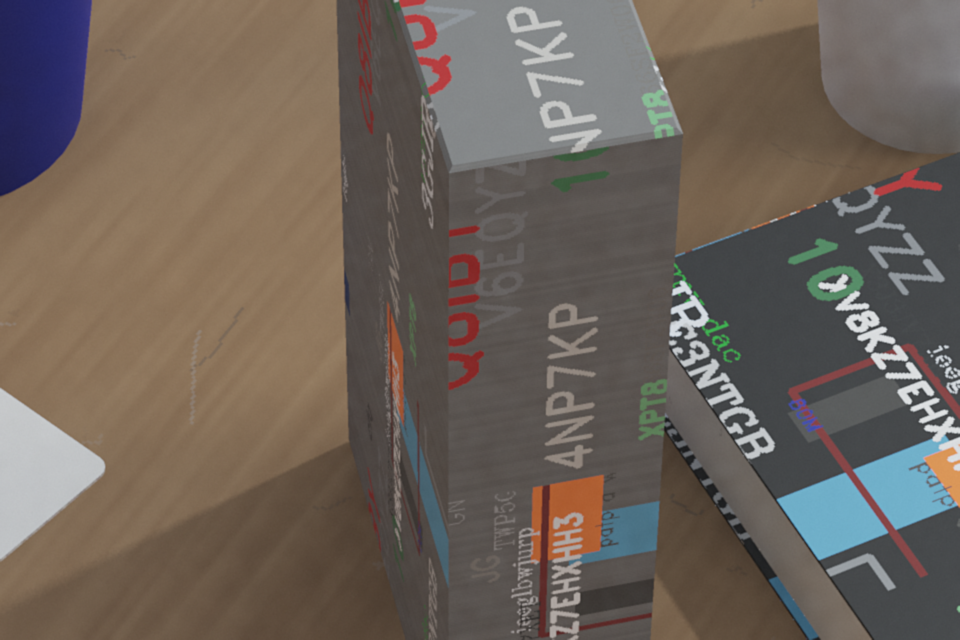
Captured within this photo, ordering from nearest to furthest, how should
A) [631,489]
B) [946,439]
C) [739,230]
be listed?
[631,489]
[946,439]
[739,230]

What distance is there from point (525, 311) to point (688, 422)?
0.507ft

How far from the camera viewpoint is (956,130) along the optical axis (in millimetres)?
860

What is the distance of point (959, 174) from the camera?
82.6 cm

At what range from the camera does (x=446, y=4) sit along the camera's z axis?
65.1cm

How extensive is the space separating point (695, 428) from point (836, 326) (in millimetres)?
35

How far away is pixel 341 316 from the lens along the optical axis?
834mm

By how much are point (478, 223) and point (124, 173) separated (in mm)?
238

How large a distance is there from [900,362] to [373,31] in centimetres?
16.2

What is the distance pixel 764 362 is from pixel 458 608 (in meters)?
0.109

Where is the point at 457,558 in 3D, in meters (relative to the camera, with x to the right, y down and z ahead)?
(-0.004, 0.042, 0.700)

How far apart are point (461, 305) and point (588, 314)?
2.3cm

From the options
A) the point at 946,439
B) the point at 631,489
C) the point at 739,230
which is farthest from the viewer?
the point at 739,230

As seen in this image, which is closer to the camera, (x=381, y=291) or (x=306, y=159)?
(x=381, y=291)

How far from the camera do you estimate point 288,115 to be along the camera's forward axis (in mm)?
873

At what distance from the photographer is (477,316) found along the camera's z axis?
2.144 feet

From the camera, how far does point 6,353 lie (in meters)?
0.826

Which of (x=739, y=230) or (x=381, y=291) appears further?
(x=739, y=230)

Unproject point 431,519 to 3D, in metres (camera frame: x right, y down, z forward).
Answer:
(-0.009, 0.036, 0.712)

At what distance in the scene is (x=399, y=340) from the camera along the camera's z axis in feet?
2.339

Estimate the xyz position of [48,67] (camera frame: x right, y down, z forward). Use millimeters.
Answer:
(-91, -53, 833)

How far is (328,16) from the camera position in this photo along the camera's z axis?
2.933ft
